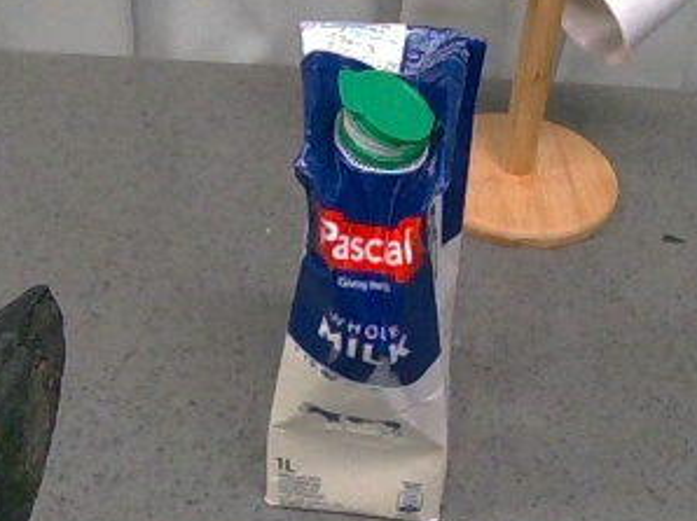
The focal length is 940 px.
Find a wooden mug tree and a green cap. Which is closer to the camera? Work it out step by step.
Wooden mug tree: pixel (543, 190), depth ≈ 58.1 cm
Green cap: pixel (389, 124), depth ≈ 29.4 cm
Comparison: 29.4 < 58.1
Closer to the camera: green cap
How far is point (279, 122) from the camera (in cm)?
65.1
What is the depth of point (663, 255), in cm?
55.2
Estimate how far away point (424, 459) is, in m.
0.37
